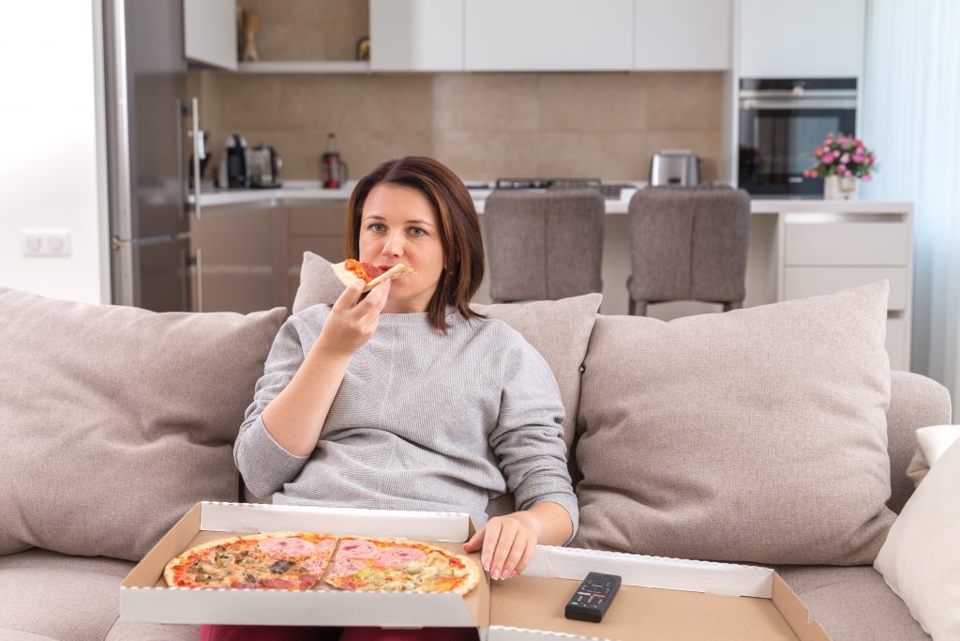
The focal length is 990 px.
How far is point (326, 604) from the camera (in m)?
1.015
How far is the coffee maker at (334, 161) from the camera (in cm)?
562.5
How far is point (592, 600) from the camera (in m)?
1.149
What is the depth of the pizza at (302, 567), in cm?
113.4
